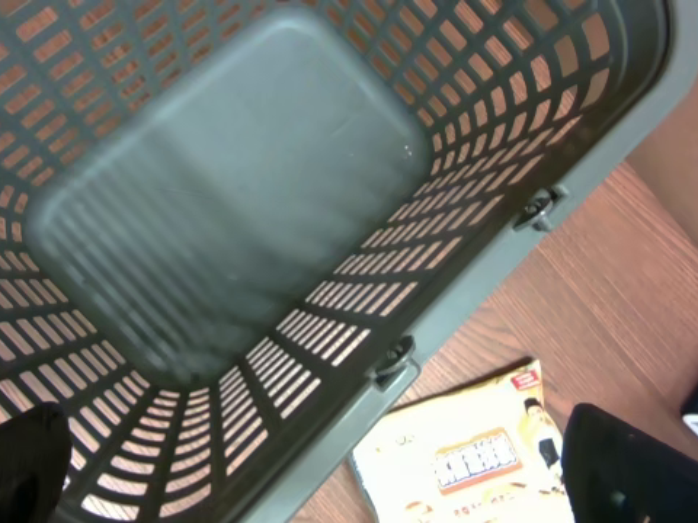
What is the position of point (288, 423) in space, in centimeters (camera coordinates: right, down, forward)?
(-2.8, 7.4, 21.4)

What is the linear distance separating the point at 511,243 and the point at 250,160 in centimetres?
30.1

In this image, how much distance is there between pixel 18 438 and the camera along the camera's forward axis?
0.072 metres

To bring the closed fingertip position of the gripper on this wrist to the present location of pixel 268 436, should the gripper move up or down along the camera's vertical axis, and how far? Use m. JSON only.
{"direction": "down", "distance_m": 0.051}

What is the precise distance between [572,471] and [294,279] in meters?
0.373

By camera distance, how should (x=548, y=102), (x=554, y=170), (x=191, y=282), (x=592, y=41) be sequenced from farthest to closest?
(x=191, y=282) > (x=548, y=102) > (x=592, y=41) > (x=554, y=170)

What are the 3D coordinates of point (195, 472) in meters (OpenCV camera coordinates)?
(-0.087, 0.119, 0.258)

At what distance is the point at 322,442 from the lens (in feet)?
0.612

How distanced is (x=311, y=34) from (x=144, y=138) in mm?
199

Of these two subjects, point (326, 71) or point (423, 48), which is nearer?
point (423, 48)

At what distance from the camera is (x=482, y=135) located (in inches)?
16.30

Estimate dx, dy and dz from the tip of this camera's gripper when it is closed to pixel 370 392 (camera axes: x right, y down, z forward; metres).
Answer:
(0.017, 0.020, 0.100)

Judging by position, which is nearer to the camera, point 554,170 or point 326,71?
point 554,170

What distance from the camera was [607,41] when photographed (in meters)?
0.285

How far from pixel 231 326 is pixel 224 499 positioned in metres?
0.257

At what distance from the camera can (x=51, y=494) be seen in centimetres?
8.1

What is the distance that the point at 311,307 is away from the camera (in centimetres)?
39.1

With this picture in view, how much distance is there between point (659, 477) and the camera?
72 millimetres

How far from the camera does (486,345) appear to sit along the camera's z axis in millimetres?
523

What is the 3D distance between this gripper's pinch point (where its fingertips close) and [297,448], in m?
0.106

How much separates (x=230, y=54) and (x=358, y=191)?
0.183m

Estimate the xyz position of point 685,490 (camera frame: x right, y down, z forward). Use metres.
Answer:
(0.045, 0.031, 0.067)

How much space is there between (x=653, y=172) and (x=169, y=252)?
0.556 meters

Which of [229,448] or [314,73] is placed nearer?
[229,448]

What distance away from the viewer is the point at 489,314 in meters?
0.527

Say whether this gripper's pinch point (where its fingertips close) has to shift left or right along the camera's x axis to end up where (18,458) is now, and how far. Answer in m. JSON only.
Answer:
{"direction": "left", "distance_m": 0.045}

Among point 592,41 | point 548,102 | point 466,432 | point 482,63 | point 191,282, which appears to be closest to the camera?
point 592,41
